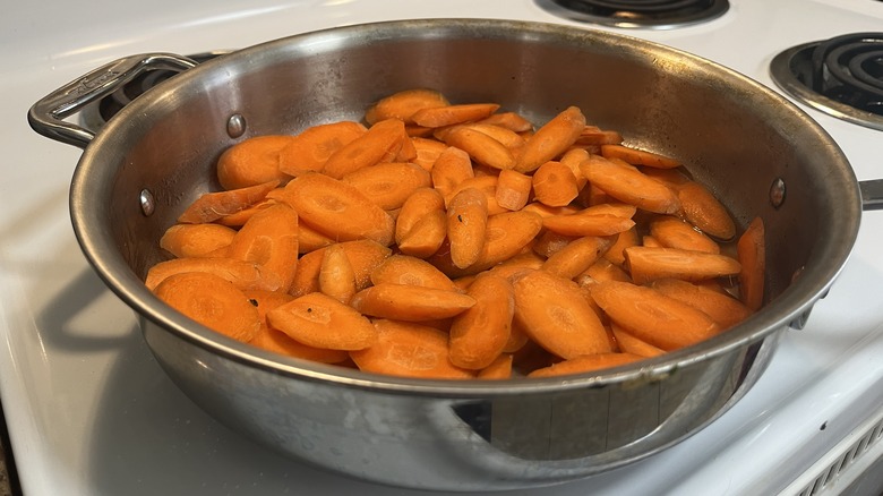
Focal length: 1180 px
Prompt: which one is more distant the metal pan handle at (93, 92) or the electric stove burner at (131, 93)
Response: The electric stove burner.

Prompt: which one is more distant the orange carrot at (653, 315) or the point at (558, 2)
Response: The point at (558, 2).

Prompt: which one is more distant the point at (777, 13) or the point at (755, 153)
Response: The point at (777, 13).

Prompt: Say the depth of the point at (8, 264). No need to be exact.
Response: Approximately 0.46 m.

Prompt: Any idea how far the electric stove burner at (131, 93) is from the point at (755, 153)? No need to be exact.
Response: Approximately 0.29 m.

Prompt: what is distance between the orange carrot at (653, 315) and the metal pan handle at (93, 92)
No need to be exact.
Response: Approximately 0.23 m.

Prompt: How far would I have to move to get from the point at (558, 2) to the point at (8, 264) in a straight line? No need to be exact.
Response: Approximately 0.37 m.

